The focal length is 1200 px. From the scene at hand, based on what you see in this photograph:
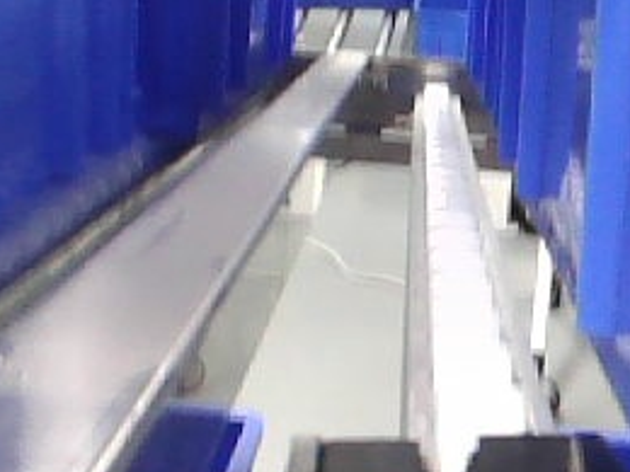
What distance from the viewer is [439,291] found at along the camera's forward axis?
372 mm

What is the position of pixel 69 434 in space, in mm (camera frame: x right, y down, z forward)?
(-52, 43, 270)

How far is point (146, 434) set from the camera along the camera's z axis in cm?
27.7

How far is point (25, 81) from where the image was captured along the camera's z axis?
0.435 m

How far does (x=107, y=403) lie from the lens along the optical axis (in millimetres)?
285

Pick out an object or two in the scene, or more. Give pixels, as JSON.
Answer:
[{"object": "roller track", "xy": [454, 219]}]

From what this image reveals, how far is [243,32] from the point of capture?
778 mm

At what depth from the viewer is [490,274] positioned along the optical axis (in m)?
0.393

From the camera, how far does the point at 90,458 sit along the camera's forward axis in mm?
257

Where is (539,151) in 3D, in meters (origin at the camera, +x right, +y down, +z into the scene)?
(0.093, -0.035, 0.492)

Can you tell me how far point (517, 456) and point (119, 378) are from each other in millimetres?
207

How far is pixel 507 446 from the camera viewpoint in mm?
107
